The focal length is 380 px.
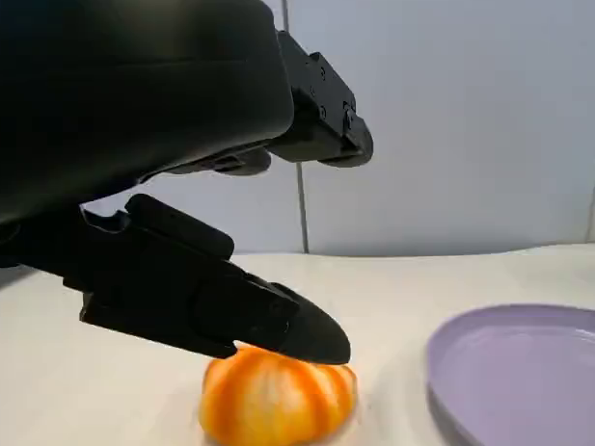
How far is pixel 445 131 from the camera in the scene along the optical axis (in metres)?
0.489

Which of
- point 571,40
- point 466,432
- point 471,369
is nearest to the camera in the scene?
point 466,432

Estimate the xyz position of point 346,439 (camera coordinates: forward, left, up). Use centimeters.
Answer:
(24.2, -3.2, -14.0)

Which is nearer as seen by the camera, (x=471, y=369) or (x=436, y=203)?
(x=471, y=369)

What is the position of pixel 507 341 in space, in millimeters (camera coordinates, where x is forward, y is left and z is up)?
(301, -169, -96)

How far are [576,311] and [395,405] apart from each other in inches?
6.55

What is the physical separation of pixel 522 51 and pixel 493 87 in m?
0.047

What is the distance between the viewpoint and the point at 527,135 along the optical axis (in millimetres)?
469

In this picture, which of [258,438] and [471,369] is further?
[471,369]

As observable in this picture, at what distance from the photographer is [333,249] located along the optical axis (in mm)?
579

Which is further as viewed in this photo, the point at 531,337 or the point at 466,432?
the point at 531,337

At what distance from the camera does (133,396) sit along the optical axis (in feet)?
0.967

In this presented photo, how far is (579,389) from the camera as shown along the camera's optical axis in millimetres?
249

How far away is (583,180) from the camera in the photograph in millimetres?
473

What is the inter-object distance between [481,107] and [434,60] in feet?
0.273

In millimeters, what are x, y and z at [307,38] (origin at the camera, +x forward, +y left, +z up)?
(481, -12, 236)

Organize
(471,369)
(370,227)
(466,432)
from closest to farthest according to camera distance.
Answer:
(466,432)
(471,369)
(370,227)

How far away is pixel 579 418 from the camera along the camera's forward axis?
0.229 metres

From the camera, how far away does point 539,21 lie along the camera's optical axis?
0.427m

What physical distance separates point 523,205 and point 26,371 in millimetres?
589

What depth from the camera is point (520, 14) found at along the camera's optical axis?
0.428m

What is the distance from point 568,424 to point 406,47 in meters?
0.416

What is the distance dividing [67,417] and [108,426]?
3.7cm
